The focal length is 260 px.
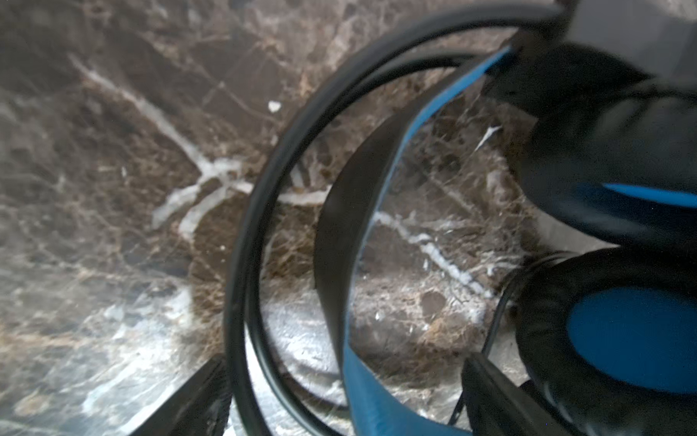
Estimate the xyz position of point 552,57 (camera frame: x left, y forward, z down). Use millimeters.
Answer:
(-60, 77, -44)

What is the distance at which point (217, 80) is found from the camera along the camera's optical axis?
0.088 metres

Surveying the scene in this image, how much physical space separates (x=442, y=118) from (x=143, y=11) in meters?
0.114

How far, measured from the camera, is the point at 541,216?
0.150 meters

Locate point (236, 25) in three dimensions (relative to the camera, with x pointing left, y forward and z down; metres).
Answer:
(0.038, 0.087, -0.060)

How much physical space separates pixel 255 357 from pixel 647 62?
0.522 feet

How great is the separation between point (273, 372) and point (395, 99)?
0.393 feet

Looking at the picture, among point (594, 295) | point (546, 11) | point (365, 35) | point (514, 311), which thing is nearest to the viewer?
point (546, 11)

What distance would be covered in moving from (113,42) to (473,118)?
0.138m

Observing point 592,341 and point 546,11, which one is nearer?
point 546,11

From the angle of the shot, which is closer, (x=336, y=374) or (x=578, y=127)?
(x=578, y=127)

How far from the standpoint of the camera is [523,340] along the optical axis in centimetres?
13.2

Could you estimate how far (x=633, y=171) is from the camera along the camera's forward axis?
0.253 feet

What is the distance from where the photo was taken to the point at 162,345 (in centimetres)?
9.5

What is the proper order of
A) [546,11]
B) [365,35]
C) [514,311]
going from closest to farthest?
[546,11]
[365,35]
[514,311]

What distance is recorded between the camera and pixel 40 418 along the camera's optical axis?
0.086 meters

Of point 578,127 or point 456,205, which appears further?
point 456,205

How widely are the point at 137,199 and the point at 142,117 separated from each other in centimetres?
2.5

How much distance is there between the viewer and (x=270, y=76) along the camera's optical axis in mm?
93

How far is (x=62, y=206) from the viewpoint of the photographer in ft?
0.261

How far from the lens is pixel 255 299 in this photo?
0.100m

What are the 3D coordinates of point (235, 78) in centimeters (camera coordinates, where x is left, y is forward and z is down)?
(3.9, 9.0, -4.5)

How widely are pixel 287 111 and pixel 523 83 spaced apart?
8.3 cm
